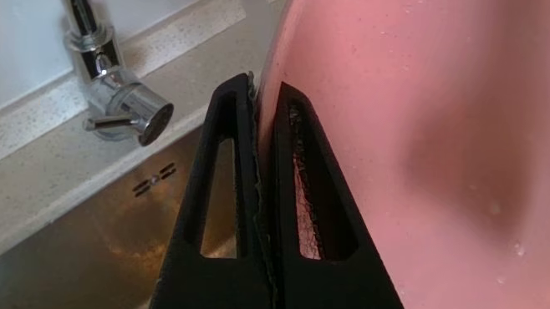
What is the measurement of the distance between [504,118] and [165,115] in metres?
0.310

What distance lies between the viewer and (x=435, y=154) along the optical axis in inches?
7.31

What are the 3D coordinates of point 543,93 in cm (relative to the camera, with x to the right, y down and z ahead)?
(9.3, -2.2, 20.4)

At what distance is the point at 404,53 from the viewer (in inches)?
6.69

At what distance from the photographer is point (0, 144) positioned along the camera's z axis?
19.10 inches

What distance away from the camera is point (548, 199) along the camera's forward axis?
0.689 ft

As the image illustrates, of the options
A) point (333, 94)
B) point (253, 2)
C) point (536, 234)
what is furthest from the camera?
point (253, 2)

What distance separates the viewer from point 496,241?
20.3cm

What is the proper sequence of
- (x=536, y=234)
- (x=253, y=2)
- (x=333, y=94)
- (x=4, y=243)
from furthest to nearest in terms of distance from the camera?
1. (x=253, y=2)
2. (x=4, y=243)
3. (x=536, y=234)
4. (x=333, y=94)

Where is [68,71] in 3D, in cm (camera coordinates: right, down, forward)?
(-19.9, -8.0, 50.2)

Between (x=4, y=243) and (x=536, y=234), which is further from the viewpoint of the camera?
(x=4, y=243)

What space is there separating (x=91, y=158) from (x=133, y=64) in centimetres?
10.4

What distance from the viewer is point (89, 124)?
0.467 metres

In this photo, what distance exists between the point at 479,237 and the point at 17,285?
40.8 cm

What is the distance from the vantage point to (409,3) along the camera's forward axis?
166 mm

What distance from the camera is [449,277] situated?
19.1cm

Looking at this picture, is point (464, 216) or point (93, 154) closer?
point (464, 216)

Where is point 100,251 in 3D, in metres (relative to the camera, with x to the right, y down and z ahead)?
(-0.170, 0.095, 0.517)

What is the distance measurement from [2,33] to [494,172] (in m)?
0.400

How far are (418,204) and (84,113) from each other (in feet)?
1.383

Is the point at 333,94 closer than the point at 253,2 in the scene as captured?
Yes

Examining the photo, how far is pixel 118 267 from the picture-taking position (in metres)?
0.544
